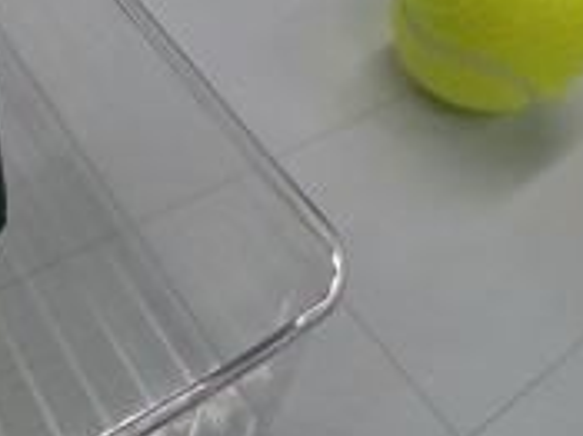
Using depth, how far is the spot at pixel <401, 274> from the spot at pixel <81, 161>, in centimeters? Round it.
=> 9
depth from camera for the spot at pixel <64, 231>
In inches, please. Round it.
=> 7
